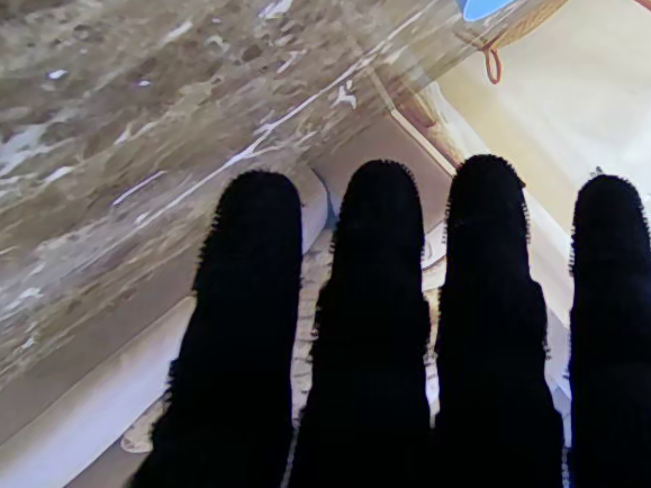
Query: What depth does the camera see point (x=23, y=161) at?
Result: 0.21 m
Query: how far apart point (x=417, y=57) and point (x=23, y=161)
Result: 0.28 m
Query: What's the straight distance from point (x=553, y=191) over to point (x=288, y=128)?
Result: 0.27 m
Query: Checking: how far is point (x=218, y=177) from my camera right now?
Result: 0.37 m
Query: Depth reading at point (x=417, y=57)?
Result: 0.42 m
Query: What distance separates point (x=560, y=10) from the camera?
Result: 0.54 m
